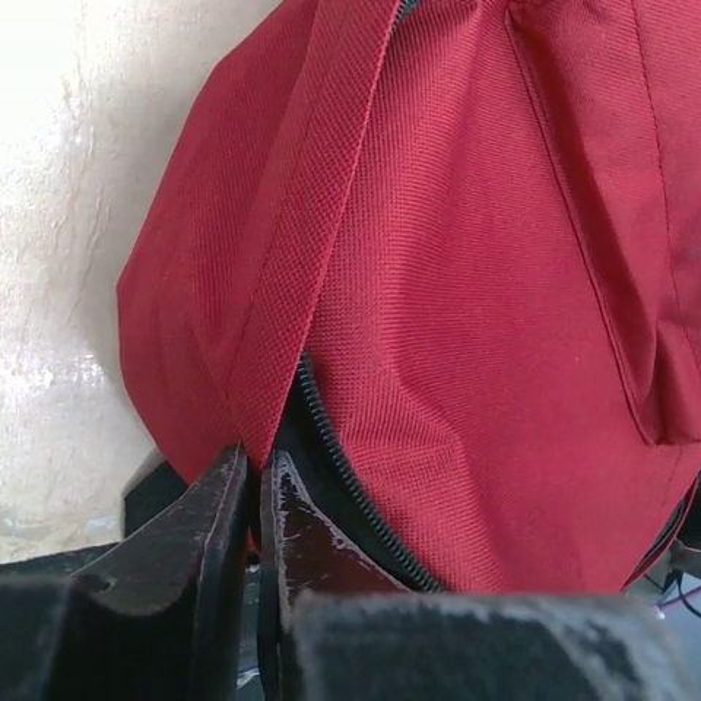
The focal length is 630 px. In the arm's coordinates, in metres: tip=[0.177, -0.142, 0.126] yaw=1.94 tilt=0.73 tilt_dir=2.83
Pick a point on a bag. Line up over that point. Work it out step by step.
Bag: pixel (514, 203)
Going straight down, the gripper lands at: (120, 337)
Error right in the picture ≈ 0.134 m
Error up in the picture ≈ 0.053 m
Picture right, in the arm's axes = (cos(yaw), sin(yaw)) = (cos(1.94), sin(1.94)) = (-0.361, 0.933)
Picture up, in the arm's axes = (-sin(yaw), cos(yaw)) = (-0.933, -0.361)
Move = error right · picture right + error up · picture up = 0.134 · (-0.361, 0.933) + 0.053 · (-0.933, -0.361) = (-0.098, 0.106) m
Goal = tip + move = (0.177, -0.142) + (-0.098, 0.106) = (0.079, -0.036) m
Distance to move = √((-0.098)² + 0.106²) = 0.144 m
Lined up before the move (within 0.02 m)? 0.144 ≥ 0.02, so no
